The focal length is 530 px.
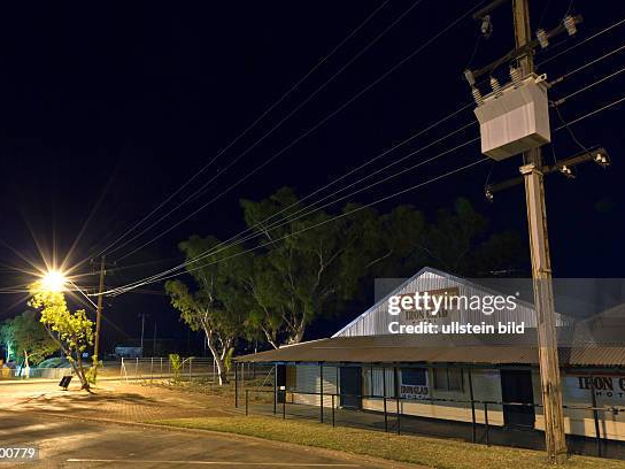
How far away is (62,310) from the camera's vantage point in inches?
1160

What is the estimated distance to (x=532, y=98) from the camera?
11.5 m

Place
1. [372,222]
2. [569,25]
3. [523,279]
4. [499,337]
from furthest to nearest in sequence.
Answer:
[372,222] → [523,279] → [499,337] → [569,25]

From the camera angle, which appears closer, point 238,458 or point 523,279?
point 238,458

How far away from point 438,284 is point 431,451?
8.18 m

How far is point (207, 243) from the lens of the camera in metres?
38.3

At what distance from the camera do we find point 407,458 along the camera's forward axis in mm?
11464

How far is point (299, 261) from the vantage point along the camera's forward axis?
32.7m

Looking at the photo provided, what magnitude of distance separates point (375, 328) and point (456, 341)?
481 cm

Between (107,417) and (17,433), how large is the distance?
387cm

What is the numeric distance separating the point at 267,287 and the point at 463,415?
56.4 feet

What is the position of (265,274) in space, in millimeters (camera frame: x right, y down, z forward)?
(-2892, 2471, 32743)

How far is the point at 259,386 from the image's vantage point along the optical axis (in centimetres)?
3258

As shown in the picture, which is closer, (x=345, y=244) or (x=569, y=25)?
(x=569, y=25)

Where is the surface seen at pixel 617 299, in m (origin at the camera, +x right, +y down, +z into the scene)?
(11.99, 2.56, 20.74)

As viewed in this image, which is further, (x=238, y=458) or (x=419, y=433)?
(x=419, y=433)

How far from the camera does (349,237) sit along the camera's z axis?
32.4 metres

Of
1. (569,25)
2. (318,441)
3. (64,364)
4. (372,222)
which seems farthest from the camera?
(64,364)

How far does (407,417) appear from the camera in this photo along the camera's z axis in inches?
749

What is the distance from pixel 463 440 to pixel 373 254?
19.8 m

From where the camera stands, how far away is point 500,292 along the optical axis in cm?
1769

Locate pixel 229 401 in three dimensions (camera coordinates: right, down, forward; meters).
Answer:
(-3.85, 7.73, 24.33)

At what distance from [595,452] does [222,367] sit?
97.4 feet
